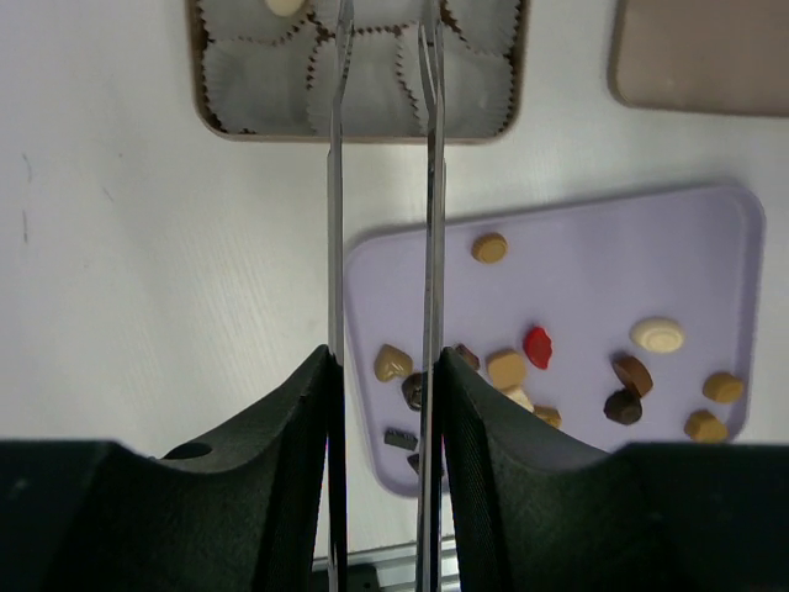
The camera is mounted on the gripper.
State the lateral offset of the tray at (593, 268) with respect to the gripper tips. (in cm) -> Right 15.1 centimetres.
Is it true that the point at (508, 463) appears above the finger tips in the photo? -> No.
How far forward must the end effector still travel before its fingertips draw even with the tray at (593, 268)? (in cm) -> 16.2 centimetres.
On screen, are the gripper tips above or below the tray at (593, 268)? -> Below.
